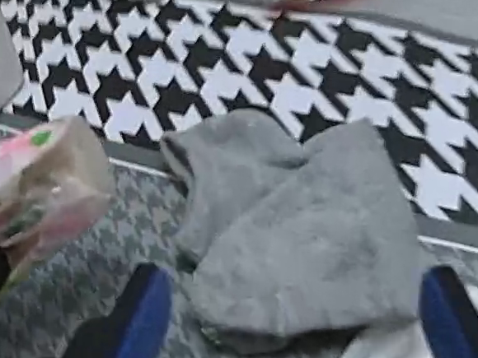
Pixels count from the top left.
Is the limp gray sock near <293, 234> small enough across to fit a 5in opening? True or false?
True

